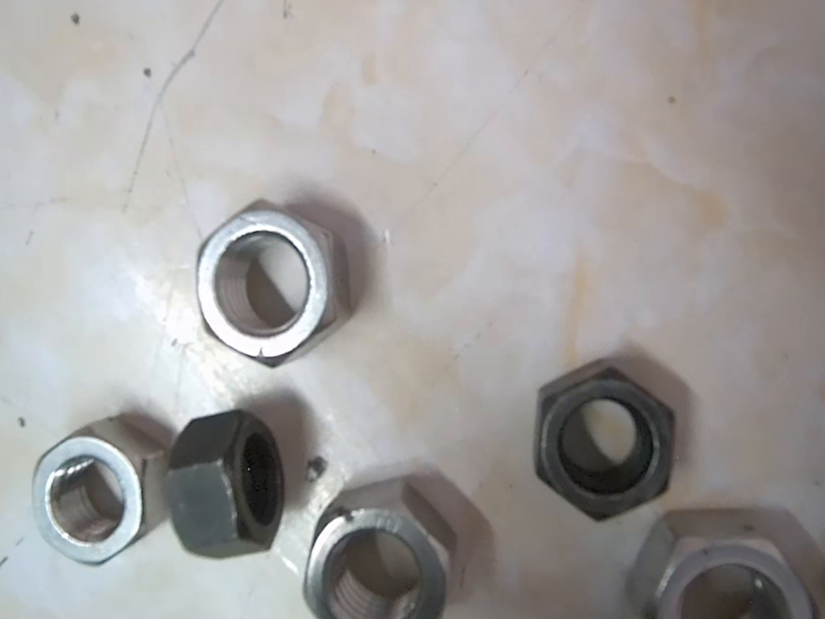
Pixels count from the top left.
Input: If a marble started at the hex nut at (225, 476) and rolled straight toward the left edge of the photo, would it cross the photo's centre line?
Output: no
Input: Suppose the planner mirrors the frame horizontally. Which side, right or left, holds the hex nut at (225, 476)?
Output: right
